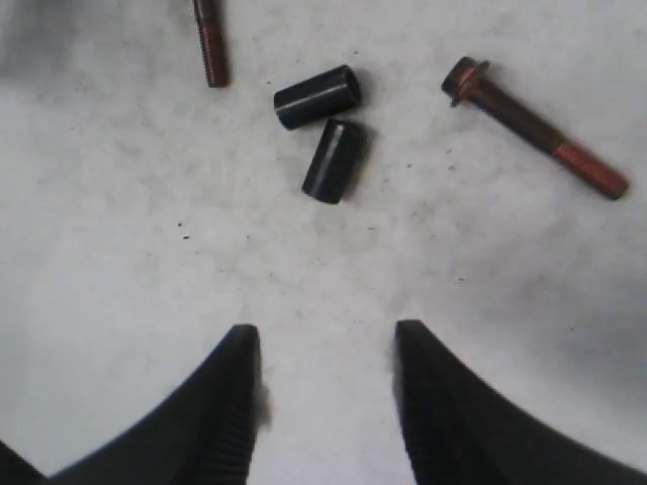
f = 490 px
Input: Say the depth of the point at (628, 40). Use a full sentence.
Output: Seen from the camera, the point at (628, 40) lies at a depth of 176 mm.
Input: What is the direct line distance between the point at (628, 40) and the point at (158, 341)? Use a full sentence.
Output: The estimated distance from the point at (158, 341) to the point at (628, 40) is 256 mm.
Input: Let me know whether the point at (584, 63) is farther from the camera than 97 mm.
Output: yes
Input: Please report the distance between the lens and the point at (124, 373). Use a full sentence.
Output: The depth of the point at (124, 373) is 286 mm.
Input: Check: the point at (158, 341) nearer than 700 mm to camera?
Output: yes
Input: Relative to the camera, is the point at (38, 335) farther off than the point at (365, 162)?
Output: yes
